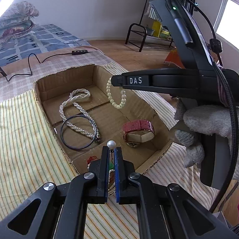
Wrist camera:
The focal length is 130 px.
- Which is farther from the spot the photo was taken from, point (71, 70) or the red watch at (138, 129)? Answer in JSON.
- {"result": "point (71, 70)"}
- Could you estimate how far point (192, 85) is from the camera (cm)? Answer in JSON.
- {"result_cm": 8.0}
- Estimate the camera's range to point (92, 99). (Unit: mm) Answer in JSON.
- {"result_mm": 300}
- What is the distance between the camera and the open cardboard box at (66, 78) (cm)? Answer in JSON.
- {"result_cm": 27.5}
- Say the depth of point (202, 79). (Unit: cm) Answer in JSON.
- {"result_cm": 7.4}
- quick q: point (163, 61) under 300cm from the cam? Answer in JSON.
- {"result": true}
